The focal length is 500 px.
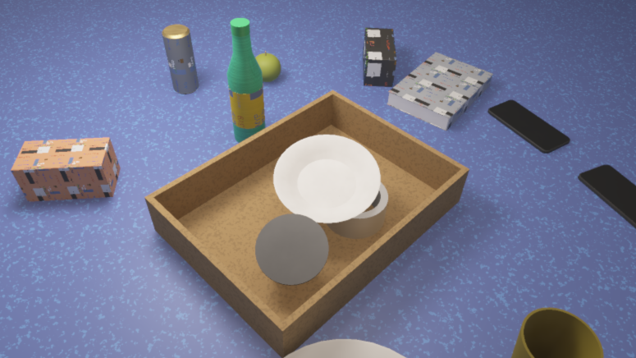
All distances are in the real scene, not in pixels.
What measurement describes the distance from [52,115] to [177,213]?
402mm

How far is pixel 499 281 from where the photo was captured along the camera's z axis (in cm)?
73.2

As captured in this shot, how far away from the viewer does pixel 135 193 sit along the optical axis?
841mm

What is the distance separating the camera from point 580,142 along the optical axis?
0.965 metres

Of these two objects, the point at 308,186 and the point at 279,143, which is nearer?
the point at 308,186

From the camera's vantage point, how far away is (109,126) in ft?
3.165

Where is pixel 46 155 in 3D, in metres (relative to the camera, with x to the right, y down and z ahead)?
(-0.432, -0.037, 0.796)

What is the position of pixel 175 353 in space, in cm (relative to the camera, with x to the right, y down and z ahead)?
(-18.3, 22.4, 64.1)

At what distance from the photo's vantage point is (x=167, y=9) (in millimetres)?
1317

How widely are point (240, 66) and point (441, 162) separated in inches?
14.46

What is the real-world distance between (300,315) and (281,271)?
89 millimetres

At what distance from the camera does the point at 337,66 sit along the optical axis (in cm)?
114.0

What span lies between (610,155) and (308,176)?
0.588 meters

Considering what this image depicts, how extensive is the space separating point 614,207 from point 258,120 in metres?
0.625

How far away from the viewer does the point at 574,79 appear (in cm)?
112.4

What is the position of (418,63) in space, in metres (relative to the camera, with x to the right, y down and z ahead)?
(0.233, -0.266, 1.156)

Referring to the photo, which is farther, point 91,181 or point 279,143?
point 279,143

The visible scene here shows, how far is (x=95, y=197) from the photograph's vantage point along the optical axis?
829 millimetres

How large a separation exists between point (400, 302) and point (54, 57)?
94.9 centimetres

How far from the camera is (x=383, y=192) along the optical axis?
785 millimetres
